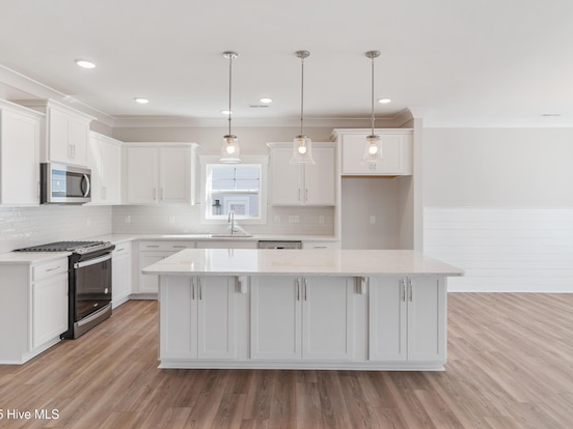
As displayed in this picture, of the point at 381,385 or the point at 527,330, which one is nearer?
the point at 381,385

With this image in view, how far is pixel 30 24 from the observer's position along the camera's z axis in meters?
2.89

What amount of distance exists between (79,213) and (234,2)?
389cm

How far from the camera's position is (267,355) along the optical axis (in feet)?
10.5

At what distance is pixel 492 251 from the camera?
6092 millimetres

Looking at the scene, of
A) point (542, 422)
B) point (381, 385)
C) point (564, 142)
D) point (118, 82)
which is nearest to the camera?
point (542, 422)

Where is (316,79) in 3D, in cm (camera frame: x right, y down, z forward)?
(30, -138, 407)

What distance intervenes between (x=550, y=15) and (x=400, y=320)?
2421mm

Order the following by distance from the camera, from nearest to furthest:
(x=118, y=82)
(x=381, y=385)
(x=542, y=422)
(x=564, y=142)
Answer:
(x=542, y=422), (x=381, y=385), (x=118, y=82), (x=564, y=142)

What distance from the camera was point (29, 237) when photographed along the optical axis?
4.31 metres

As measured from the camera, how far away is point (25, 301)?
3.45m

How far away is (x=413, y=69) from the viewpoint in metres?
3.77

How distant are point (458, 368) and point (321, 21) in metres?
2.93

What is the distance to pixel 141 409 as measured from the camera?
268 cm

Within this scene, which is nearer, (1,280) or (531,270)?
(1,280)

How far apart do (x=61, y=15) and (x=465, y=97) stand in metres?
4.22

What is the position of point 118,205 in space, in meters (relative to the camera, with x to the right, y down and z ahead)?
(-2.55, -0.14, 6.17)

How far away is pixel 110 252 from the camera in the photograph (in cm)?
478

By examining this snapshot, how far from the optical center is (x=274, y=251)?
12.9 feet

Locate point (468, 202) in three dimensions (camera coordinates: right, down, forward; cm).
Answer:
(281, -18, 610)

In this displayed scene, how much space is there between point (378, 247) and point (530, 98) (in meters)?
2.76

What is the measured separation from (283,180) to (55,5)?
11.6 ft

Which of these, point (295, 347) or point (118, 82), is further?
point (118, 82)
